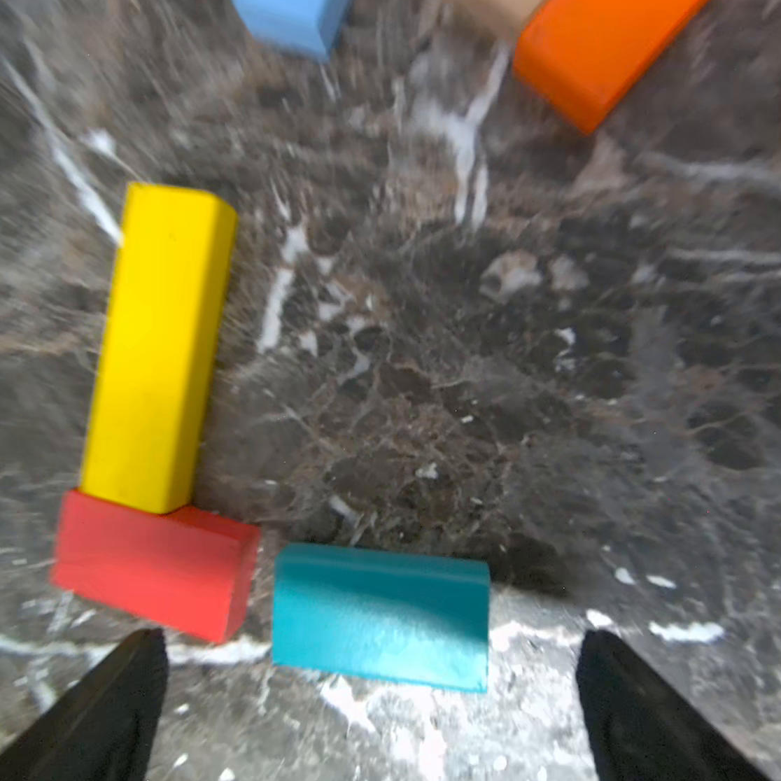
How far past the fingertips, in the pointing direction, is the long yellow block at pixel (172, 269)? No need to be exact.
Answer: about 3 inches
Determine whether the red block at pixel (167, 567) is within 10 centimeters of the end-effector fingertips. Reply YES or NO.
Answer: YES
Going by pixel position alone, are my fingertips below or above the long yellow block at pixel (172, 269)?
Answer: below
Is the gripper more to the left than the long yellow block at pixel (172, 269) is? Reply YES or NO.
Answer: NO
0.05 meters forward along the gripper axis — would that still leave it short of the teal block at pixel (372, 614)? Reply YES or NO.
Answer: NO
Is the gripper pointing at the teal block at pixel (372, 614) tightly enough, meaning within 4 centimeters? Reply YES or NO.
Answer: YES
